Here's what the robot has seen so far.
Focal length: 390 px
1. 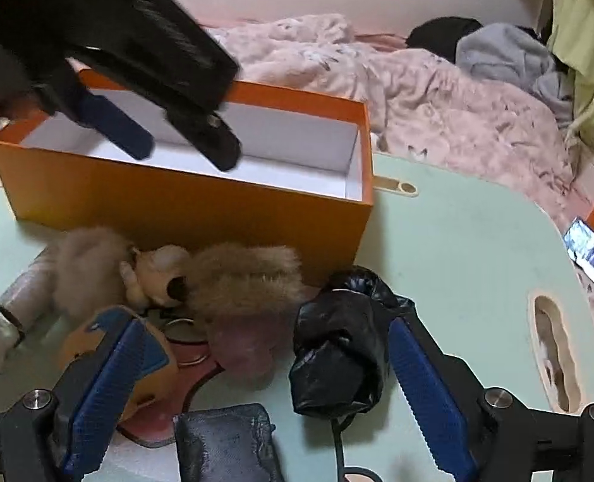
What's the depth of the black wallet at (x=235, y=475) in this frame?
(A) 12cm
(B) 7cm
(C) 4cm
A
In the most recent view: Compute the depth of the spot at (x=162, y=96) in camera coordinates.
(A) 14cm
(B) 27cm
A
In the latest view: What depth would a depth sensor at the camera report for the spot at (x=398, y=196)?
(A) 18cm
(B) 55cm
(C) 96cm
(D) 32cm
D
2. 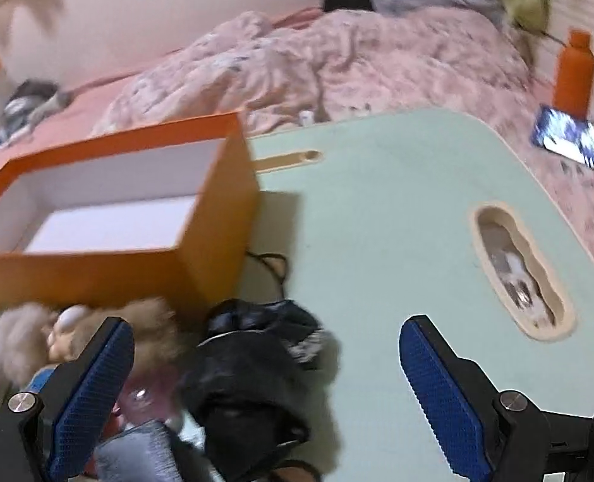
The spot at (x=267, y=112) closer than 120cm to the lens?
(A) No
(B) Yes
B
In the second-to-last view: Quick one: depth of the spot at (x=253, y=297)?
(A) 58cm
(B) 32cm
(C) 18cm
C
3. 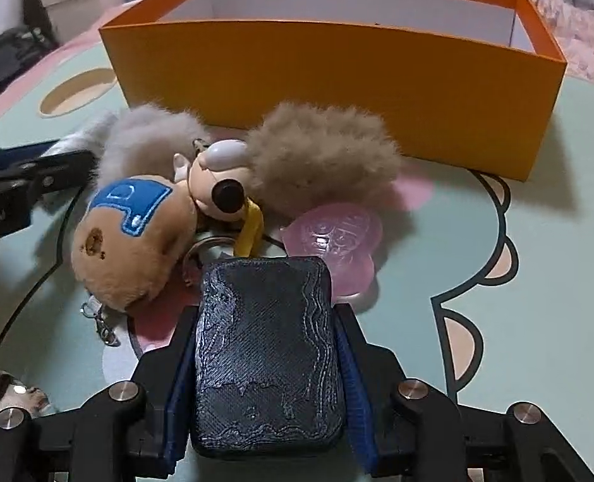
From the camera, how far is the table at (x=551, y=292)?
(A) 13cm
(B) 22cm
A
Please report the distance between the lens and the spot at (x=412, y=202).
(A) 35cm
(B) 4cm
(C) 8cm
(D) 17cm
D
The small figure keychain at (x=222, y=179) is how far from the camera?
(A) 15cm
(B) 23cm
A
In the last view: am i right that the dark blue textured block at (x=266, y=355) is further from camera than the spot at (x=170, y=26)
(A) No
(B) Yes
A
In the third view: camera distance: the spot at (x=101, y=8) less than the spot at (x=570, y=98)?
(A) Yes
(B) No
B
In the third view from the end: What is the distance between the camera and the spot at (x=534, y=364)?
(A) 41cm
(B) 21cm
B
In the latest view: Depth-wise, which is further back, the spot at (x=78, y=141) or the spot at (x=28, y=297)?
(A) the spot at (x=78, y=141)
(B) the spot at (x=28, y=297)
A
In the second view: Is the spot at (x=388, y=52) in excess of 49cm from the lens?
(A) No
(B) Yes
B
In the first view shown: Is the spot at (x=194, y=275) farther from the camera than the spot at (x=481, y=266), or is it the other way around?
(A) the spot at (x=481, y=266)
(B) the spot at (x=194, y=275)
A
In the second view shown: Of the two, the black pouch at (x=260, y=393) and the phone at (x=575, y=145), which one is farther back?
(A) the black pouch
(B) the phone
B
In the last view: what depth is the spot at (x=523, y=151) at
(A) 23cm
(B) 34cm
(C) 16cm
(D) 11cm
C
